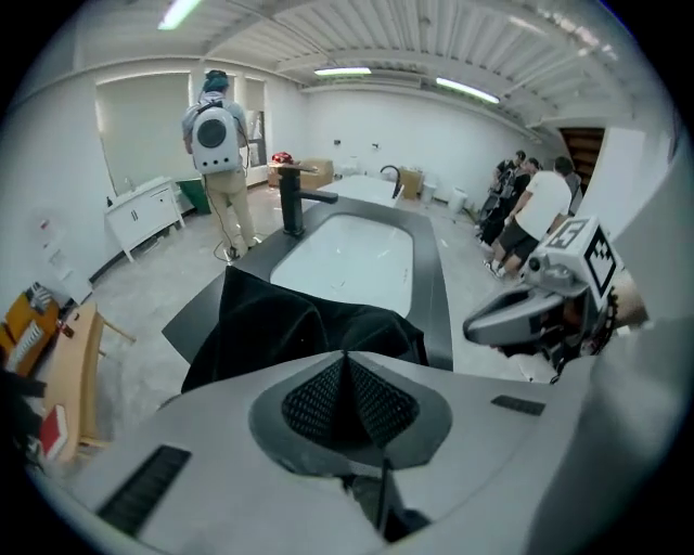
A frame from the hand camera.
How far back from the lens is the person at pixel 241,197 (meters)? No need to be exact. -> Around 1.20 meters
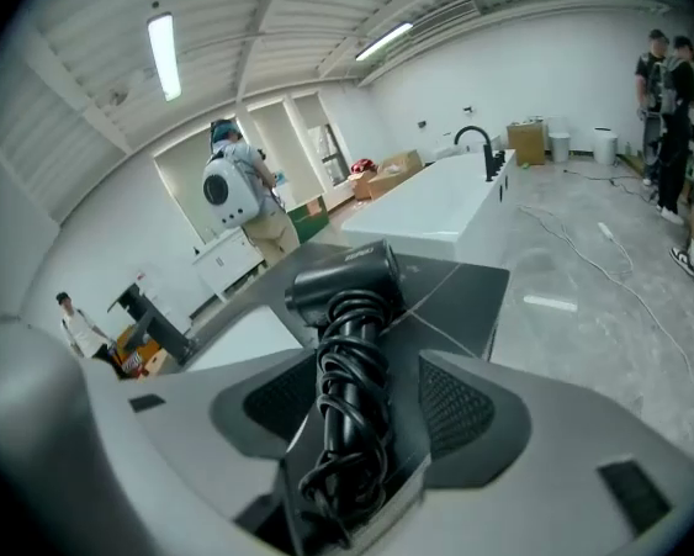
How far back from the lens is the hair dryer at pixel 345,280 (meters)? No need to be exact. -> Around 0.14 meters
